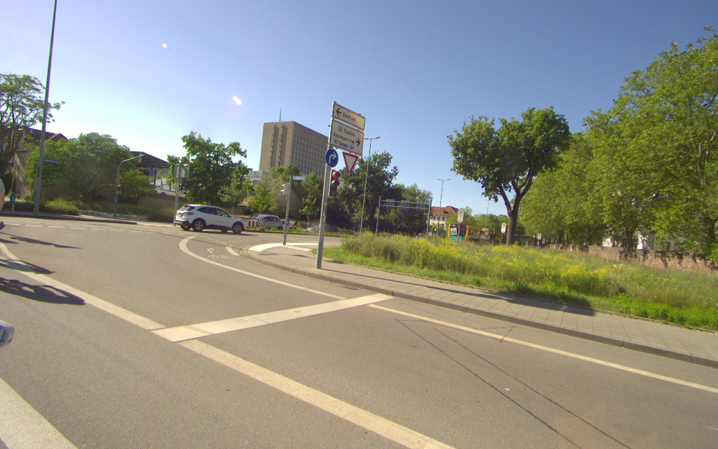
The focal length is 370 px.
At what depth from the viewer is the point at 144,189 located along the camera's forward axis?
1725 inches

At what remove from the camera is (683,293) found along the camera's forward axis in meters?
10.6

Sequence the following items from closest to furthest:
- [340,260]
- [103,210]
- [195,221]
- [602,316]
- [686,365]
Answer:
[686,365]
[602,316]
[340,260]
[195,221]
[103,210]

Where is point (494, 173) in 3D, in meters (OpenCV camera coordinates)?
(9.16, -4.01, 25.19)

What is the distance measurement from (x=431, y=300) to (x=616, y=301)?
18.0ft

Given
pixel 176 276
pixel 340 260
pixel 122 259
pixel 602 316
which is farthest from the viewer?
pixel 340 260

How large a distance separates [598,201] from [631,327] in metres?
32.6

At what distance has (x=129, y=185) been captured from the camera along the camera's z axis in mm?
39853

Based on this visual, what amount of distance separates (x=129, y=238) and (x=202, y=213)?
326 inches

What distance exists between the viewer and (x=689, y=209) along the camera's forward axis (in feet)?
96.1

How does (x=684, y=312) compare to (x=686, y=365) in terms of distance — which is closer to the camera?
(x=686, y=365)

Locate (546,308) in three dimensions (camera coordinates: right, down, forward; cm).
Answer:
(478, 184, 951)

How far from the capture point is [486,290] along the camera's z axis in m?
11.3

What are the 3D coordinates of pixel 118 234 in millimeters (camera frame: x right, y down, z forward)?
(-10334, -8, 15748)

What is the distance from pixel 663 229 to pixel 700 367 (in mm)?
28662

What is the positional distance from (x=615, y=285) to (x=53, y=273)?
14.4 meters

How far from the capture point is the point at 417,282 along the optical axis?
1156cm

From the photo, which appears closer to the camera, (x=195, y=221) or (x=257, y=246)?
(x=257, y=246)

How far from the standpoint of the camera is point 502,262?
45.1 ft

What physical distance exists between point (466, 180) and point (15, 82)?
59785 mm

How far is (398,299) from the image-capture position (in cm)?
924

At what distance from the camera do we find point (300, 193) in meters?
68.2

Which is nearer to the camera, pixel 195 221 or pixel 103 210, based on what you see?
pixel 195 221
